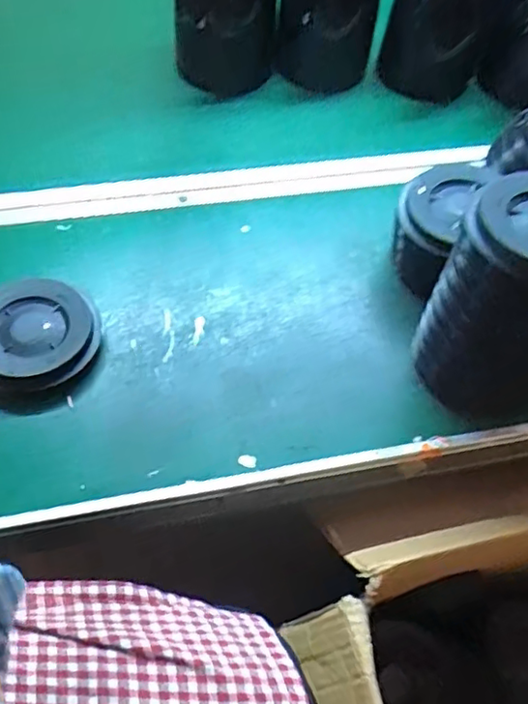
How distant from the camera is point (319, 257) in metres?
0.664

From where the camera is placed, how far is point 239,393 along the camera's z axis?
1.841 feet

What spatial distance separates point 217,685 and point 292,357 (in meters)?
0.308

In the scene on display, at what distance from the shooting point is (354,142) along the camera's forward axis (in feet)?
2.851

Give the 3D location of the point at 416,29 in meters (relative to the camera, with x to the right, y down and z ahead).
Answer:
(0.187, -0.396, 0.769)

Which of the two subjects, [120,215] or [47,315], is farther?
[120,215]

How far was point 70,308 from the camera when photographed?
56.1 cm

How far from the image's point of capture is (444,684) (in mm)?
631

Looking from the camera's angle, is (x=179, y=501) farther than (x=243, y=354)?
No

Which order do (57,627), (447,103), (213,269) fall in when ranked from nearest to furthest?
(57,627)
(213,269)
(447,103)

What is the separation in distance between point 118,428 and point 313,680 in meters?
0.269

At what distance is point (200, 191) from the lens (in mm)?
697

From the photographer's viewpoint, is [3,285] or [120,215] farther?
[120,215]

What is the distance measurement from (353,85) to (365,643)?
726mm

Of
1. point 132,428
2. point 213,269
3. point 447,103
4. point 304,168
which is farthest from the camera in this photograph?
point 447,103

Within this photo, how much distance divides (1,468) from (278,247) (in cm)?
35.2

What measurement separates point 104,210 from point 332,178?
0.871 ft

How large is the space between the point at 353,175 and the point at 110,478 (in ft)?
1.484

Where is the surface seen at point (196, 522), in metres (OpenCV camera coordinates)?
(-0.073, 0.184, 0.654)

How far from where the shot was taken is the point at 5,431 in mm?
527

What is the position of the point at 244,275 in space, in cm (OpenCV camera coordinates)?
(-2.1, -7.9, 63.7)

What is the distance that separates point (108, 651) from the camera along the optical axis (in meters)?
0.355

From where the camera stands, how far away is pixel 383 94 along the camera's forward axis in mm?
840
